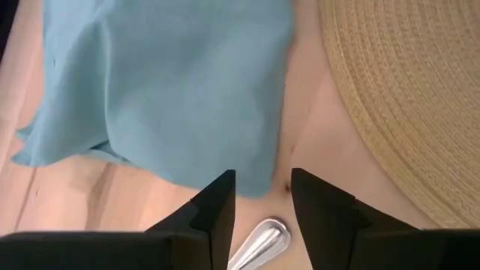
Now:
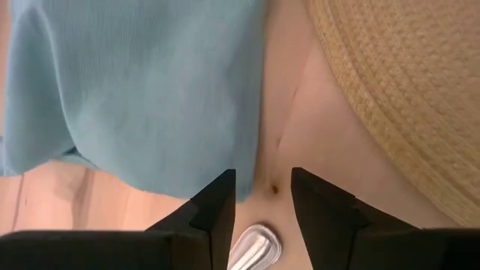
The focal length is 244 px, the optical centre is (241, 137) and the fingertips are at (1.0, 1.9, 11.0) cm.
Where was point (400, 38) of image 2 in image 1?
[394, 75]
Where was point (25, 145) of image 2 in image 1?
[61, 139]
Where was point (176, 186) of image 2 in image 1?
[201, 180]
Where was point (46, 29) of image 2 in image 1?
[104, 40]
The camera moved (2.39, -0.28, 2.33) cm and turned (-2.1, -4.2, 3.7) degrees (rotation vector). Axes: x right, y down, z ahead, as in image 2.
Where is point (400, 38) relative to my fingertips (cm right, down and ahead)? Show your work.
Match in image 1: (394, 75)
Lens distortion: small
Corrected for the turn = (394, 75) rotated by (2.1, 4.2, -3.7) degrees = (417, 51)
Shift in x = 417 - 400 = 17 px
Pixels from centre = 417 - 241 = 176 px
Depth = (focal length * move right - pixels from centre * move ahead) / shift = (244 * 2.39 - 176 * 2.33) / 17 = (583.16 - 410.08) / 17 = 173.08 / 17 = 10.2 cm
Right of the camera = (x - centre x) * depth / focal length = (400 - 241) * 10.2 / 244 = 6.6 cm
Down from the camera = (y - centre y) * depth / focal length = (38 - 137) * 10.2 / 244 = -4.1 cm
Offset = (right, down, depth) - fingertips = (6.6, -4.1, 10.2) - (1.0, 1.9, 11.0) = (5.6, -6.0, -0.8) cm
Is that point where the fingertips would close? no
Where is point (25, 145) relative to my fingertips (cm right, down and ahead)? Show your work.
Match in image 1: (61, 139)
Lens distortion: small
Corrected for the turn = (61, 139) rotated by (2.1, 4.2, -3.7) degrees = (88, 141)
Shift in x = 88 - 25 = 63 px
Pixels from centre = 88 - 241 = -153 px
Depth = (focal length * move right - pixels from centre * move ahead) / shift = (244 * 2.39 - (-153) * 2.33) / 63 = (583.16 - (-356.49)) / 63 = 939.65 / 63 = 14.9 cm
Right of the camera ≈ -13.5 cm
Down from the camera ≈ 0.5 cm
Offset = (right, down, depth) - fingertips = (-13.5, 0.5, 14.9) - (1.0, 1.9, 11.0) = (-14.5, -1.4, 3.9) cm
Is that point where the fingertips would close? no
